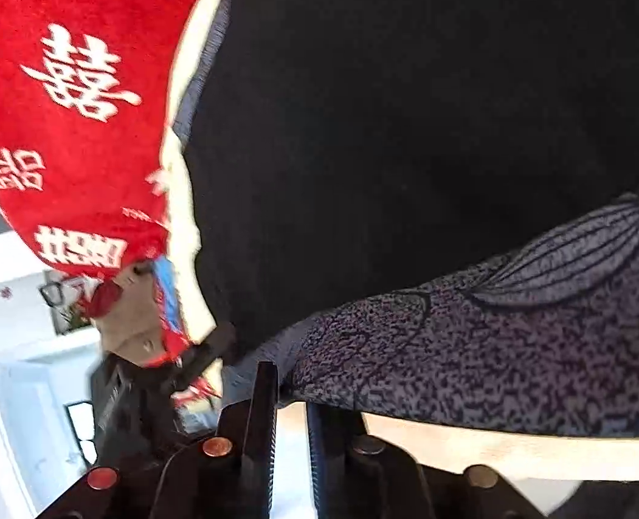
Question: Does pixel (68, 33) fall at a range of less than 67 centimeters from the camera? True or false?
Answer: True

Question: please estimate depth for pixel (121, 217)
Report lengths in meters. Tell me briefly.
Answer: Pixel (121, 217) is at a depth of 0.981 meters.

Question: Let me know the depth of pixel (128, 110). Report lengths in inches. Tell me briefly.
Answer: Along the camera's viewing axis, pixel (128, 110) is 22.7 inches out.

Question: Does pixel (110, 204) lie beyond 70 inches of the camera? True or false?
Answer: False

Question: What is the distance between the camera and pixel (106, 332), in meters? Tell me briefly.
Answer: In camera coordinates, pixel (106, 332) has a depth of 1.453 meters.

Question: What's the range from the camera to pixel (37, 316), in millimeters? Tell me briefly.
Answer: The distance between the lens and pixel (37, 316) is 2674 millimeters.

